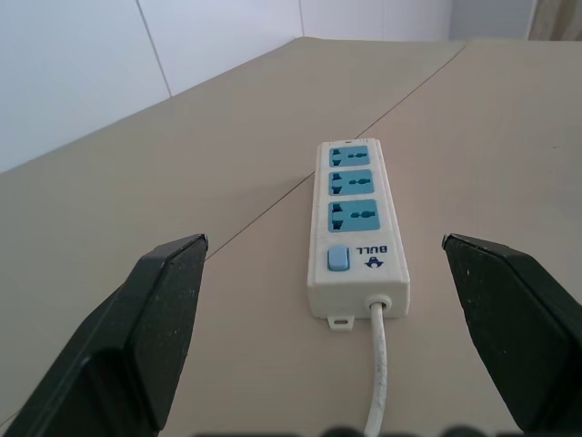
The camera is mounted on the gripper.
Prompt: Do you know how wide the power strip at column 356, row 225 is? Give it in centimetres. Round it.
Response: 5 centimetres

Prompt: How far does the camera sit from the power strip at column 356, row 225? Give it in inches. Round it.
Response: 9 inches

